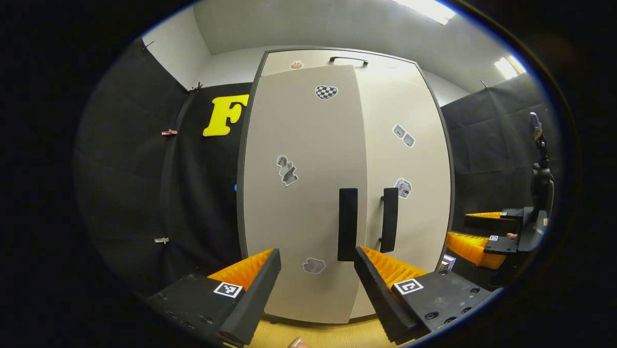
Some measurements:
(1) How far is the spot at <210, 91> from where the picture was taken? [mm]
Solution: The spot at <210, 91> sits about 850 millimeters away.
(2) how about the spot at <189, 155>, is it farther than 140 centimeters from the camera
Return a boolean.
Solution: False
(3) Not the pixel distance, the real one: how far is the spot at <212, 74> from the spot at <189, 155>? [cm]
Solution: Around 95.5 centimeters.
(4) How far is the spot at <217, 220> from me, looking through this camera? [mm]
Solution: Roughly 776 millimeters.
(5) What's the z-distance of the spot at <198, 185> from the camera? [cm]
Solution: It's about 77.4 centimeters away.
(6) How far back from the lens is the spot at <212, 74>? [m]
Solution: The camera is 1.026 meters from the spot at <212, 74>.
